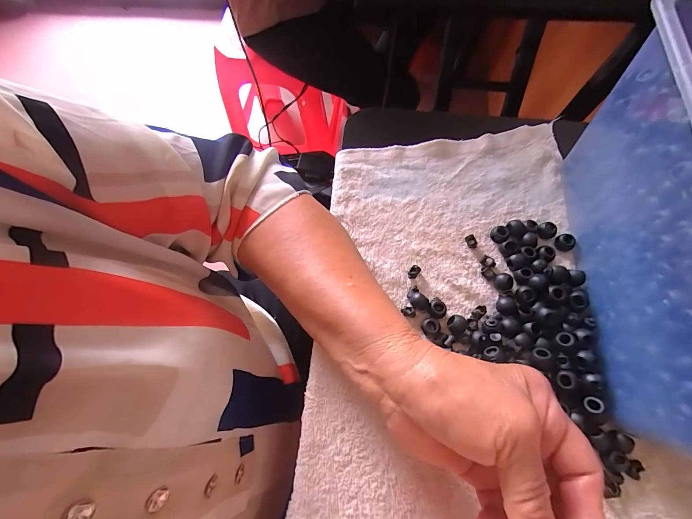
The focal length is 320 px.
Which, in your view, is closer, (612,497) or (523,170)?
(612,497)

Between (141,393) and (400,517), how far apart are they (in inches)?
7.56

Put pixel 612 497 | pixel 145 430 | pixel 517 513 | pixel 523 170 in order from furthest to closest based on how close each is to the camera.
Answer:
pixel 523 170 → pixel 612 497 → pixel 145 430 → pixel 517 513

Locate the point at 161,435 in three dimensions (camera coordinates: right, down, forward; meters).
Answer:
(-0.107, 0.102, 0.185)

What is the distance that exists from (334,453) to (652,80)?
1.124 ft

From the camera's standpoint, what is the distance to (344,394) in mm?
252

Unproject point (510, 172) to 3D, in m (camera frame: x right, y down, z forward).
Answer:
(0.166, -0.088, 0.323)

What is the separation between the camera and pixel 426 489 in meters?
0.230

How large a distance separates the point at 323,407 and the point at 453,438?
11.4cm

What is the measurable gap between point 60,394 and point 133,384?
0.098ft

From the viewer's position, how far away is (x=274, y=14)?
69.9cm

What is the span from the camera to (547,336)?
25.4cm

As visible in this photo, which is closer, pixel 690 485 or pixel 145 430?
pixel 145 430

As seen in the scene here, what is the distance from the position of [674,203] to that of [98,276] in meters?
0.333

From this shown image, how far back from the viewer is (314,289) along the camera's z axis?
0.722ft

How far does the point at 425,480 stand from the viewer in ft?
0.759

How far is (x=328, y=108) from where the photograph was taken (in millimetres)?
1294

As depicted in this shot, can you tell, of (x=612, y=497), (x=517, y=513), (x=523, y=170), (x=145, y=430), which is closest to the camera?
(x=517, y=513)

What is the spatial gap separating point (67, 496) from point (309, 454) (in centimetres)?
14.1

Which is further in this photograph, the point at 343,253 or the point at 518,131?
the point at 518,131

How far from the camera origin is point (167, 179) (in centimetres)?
22.5

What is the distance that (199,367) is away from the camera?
0.676ft

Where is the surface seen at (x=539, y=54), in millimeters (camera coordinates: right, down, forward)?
(485, -513, 798)
